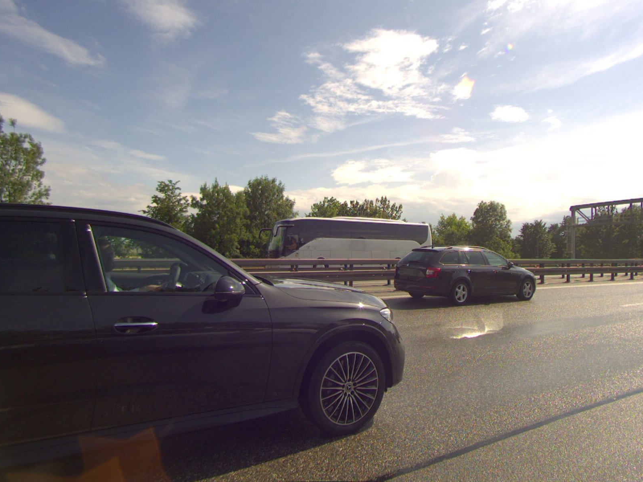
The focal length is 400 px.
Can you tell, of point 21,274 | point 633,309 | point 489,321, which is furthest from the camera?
point 633,309

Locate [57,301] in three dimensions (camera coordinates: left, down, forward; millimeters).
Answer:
(2081, 456, 3177)

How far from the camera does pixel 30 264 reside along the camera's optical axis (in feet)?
10.4

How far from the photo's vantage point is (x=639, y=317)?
8000 millimetres

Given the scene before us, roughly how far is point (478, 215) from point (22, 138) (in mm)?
51043

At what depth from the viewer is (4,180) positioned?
28240 millimetres

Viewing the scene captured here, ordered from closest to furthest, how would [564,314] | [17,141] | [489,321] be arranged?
[489,321] → [564,314] → [17,141]

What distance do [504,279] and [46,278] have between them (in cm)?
1047

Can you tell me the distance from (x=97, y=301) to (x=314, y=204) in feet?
163

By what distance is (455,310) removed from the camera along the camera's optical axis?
875cm

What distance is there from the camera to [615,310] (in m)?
9.30

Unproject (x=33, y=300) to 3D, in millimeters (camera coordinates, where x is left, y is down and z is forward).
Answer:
(2049, 404, 2875)

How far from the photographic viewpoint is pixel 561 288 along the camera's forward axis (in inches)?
519

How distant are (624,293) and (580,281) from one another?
4268 millimetres

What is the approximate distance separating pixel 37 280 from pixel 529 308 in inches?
371

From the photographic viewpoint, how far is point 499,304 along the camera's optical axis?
9.70 meters

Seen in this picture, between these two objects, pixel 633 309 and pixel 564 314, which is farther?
pixel 633 309

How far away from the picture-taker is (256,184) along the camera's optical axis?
41279 millimetres

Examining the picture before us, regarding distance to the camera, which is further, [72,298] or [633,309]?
[633,309]

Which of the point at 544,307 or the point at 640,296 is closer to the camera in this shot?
the point at 544,307

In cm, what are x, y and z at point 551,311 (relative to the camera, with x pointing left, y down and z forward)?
(-518, 153, 876)

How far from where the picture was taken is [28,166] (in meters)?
31.9

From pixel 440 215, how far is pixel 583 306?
59.0m
